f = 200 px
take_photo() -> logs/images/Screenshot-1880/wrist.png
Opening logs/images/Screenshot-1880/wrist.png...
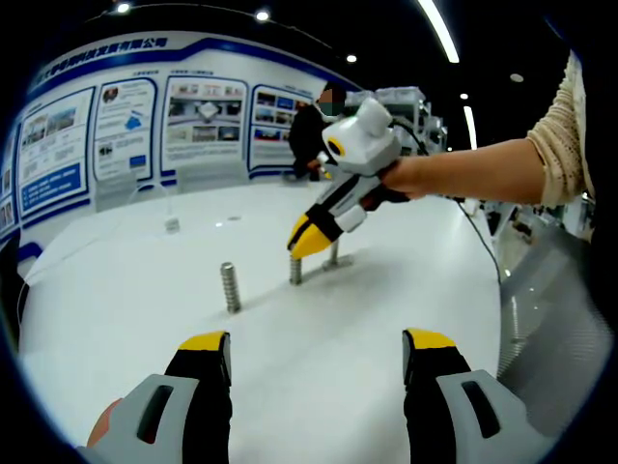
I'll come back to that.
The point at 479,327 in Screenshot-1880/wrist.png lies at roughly 17.6 centimetres from the camera.
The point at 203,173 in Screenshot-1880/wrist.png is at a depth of 96.1 centimetres.
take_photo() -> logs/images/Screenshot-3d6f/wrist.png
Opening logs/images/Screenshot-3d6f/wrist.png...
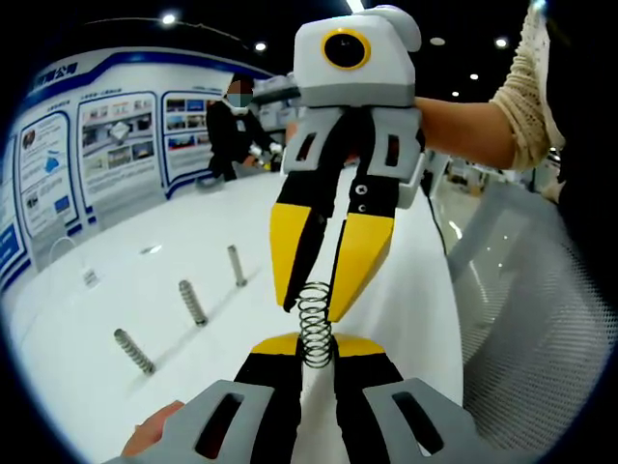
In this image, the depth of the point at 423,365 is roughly 13.8 centimetres.
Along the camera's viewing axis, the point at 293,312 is 21.9 centimetres out.
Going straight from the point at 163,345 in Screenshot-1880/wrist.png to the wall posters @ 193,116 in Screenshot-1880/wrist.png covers 220.2 centimetres.
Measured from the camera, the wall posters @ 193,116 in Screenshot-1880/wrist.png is 154.4 centimetres away.
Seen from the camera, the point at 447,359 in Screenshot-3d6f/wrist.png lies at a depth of 13.7 centimetres.
